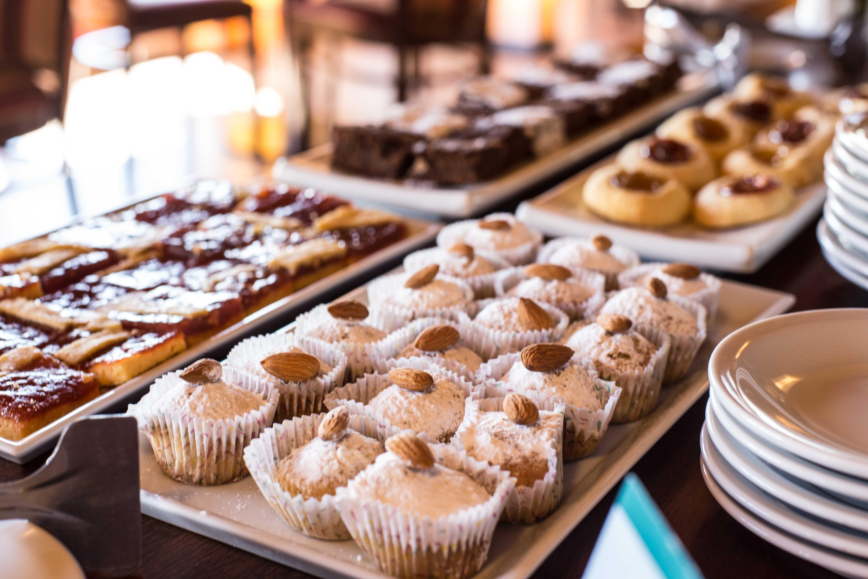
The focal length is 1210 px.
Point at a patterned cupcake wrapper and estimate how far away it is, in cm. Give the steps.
Location: (381, 382)
Edge pixels: (325, 401), (471, 382)
Size in the image = sqrt((471 - 325)**2 + (401 - 382)**2) = 147 px
Actual size ~ 7.0 cm
Depth = focal length * actual size / size in the image = 1210 * 7.0 / 147 = 57.6 cm
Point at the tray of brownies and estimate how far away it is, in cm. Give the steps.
Location: (496, 134)
Edge pixels: (280, 180), (711, 79)
Size in the image = sqrt((711 - 280)**2 + (180 - 79)**2) = 443 px
Actual size ~ 31.9 cm
Depth = focal length * actual size / size in the image = 1210 * 31.9 / 443 = 87.1 cm
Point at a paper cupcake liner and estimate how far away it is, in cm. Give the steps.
Location: (296, 504)
Edge pixels: (296, 417), (308, 536)
Size in the image = sqrt((308 - 296)**2 + (536 - 417)**2) = 120 px
Actual size ~ 5.1 cm
Depth = focal length * actual size / size in the image = 1210 * 5.1 / 120 = 51.4 cm
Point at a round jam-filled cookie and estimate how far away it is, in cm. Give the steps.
Location: (635, 197)
Edge pixels: (583, 188), (689, 207)
Size in the image = sqrt((689 - 583)**2 + (207 - 188)**2) = 108 px
Actual size ~ 6.8 cm
Depth = focal length * actual size / size in the image = 1210 * 6.8 / 108 = 76.2 cm
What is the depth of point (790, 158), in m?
0.81
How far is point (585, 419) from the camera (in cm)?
55.0
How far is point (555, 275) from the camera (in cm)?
64.5
